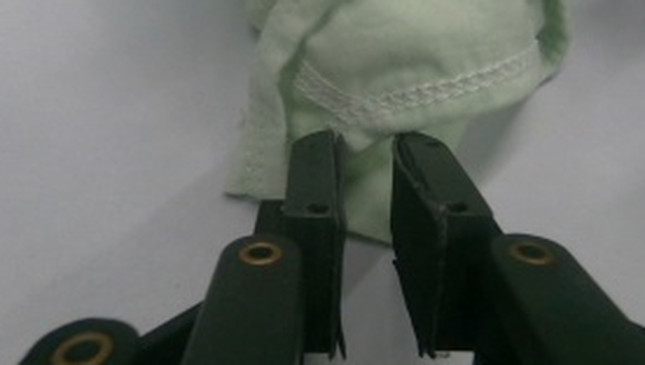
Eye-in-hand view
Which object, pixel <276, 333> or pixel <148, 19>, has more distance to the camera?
pixel <148, 19>

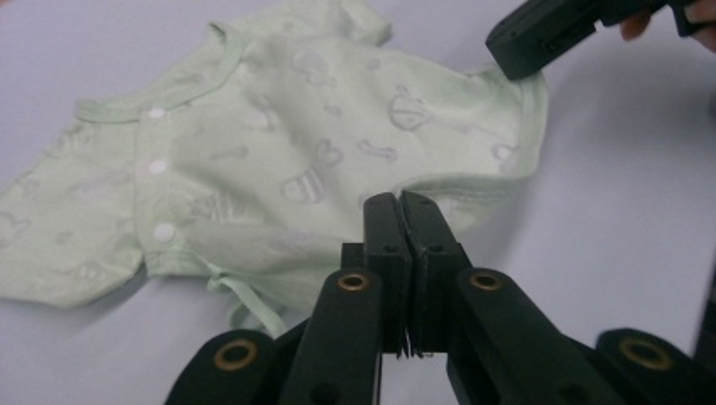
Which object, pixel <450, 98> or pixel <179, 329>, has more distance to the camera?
pixel <450, 98>

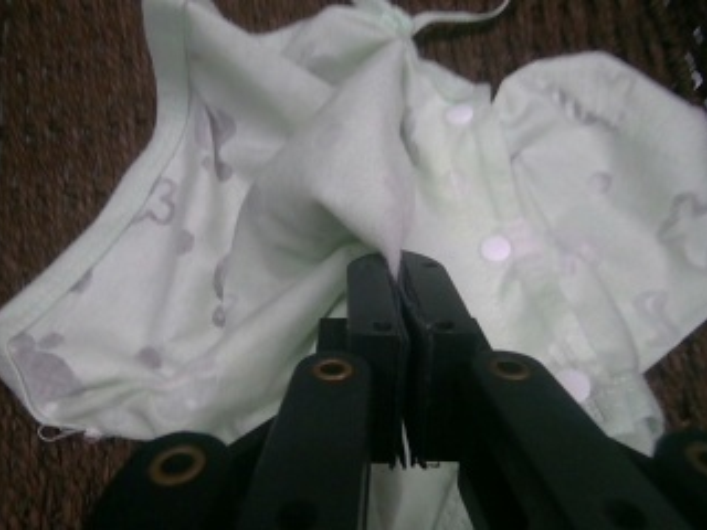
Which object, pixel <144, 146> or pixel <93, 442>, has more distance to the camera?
pixel <144, 146>

